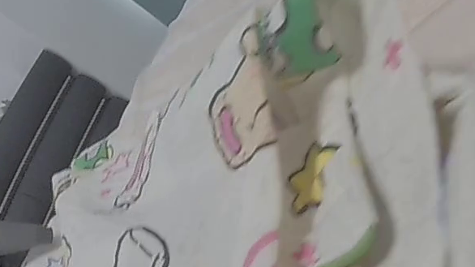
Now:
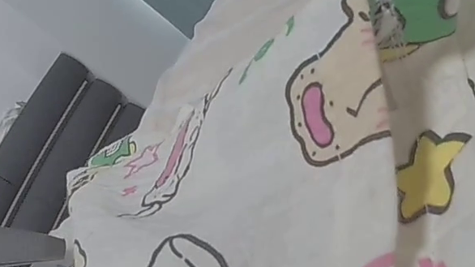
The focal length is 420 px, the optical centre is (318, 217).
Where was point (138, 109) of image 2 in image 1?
[120, 104]
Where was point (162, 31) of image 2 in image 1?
[143, 22]
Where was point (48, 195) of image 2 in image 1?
[37, 191]
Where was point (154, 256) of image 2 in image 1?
[119, 243]
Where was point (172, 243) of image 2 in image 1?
[131, 232]
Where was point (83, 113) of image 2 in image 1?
[67, 108]
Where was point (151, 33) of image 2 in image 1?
[133, 24]
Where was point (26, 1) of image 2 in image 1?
[6, 0]
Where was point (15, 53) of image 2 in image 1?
out of view
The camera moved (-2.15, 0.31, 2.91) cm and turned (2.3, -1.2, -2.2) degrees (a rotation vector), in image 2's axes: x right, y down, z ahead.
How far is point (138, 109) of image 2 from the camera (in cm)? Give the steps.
Match in image 1: (120, 104)
Lens distortion: too large to triangulate
Depth by eye ≈ 181.2 cm
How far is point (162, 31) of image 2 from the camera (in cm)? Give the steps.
Match in image 1: (143, 22)
Lens distortion: too large to triangulate
Depth by eye ≈ 188.8 cm
